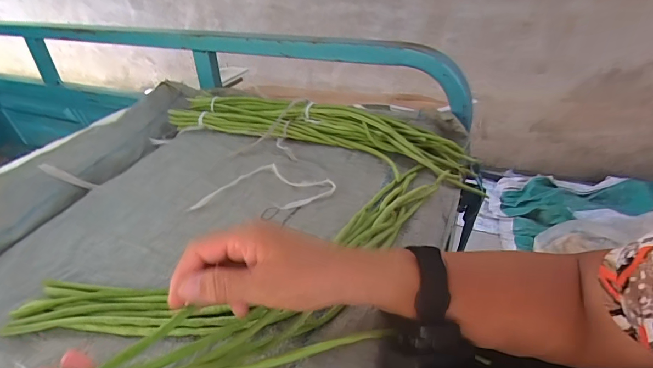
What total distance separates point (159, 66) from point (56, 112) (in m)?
1.537

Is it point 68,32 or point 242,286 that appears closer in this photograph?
point 242,286

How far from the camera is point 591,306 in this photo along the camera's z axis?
29.7 cm

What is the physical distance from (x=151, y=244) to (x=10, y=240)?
0.652 ft

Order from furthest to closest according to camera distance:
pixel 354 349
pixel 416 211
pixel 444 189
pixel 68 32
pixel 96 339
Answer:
pixel 68 32 > pixel 444 189 > pixel 416 211 > pixel 96 339 > pixel 354 349

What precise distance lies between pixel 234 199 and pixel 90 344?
0.218 metres

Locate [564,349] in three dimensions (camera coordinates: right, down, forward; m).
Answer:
(0.184, 0.128, 0.296)

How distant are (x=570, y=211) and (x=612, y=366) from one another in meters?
1.670

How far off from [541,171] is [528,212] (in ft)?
1.313

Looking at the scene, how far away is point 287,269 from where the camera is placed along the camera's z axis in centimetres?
25.4

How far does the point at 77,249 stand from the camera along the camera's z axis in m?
0.436

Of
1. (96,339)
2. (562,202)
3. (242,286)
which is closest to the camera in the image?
(242,286)

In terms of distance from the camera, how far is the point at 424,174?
20.05 inches

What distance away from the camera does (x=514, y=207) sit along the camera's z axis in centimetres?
176.7

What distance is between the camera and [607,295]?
0.927ft

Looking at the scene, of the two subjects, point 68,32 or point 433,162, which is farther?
point 68,32

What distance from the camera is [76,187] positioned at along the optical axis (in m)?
0.558

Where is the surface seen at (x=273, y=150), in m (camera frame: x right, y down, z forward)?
(-0.082, -0.052, 0.588)

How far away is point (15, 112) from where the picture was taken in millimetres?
1169

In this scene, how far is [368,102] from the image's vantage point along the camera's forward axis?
0.734m

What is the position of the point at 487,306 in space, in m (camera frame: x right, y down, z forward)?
(0.122, 0.093, 0.291)

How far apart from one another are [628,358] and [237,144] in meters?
0.540

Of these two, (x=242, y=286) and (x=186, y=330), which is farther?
(x=186, y=330)
